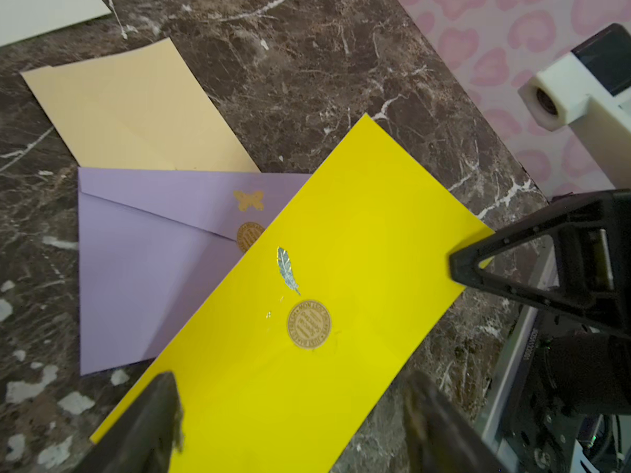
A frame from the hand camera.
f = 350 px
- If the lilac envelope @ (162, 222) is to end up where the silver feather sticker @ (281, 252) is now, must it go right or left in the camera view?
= right
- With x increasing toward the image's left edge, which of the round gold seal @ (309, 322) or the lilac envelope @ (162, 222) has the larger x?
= the lilac envelope
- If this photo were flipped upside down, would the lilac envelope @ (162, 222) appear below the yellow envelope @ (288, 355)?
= yes
